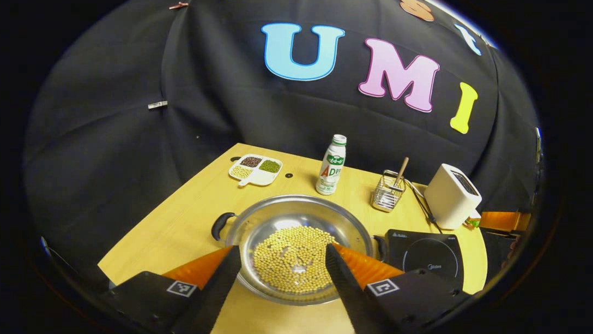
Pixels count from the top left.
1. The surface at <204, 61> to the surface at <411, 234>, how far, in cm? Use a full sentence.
The distance of the surface at <204, 61> from the surface at <411, 234> is about 102.5 cm.
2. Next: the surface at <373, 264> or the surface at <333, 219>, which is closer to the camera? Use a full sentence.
Measured from the camera, the closer of the surface at <373, 264> and the surface at <333, 219> is the surface at <373, 264>.
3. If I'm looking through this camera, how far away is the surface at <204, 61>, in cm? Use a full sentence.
The z-distance from the camera to the surface at <204, 61> is 56.5 cm.
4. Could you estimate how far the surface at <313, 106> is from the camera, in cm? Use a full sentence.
The distance between the lens and the surface at <313, 106> is 68.9 cm.
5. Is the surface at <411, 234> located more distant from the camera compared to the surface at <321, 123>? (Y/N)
N
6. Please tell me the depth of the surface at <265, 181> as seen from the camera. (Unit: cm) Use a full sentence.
The camera is separated from the surface at <265, 181> by 53.5 cm.
